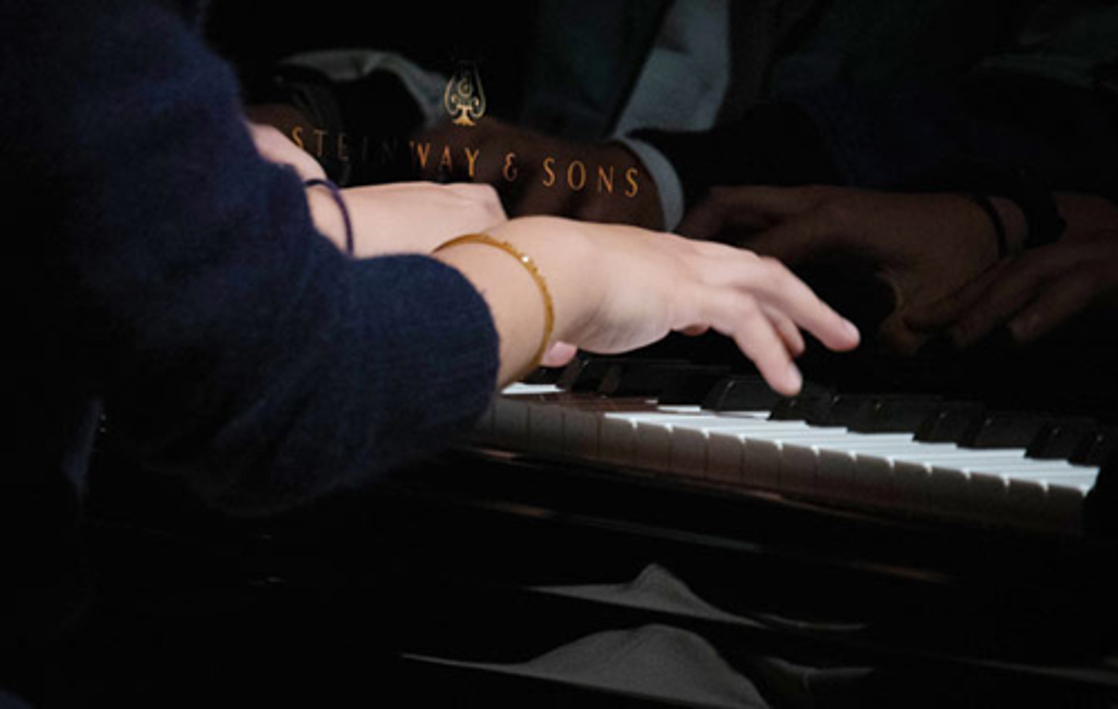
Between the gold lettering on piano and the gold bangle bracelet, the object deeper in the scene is the gold lettering on piano.
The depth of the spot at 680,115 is 32.5 in.
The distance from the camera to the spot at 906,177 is 33.4 in.
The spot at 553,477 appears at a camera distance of 32.9 in.
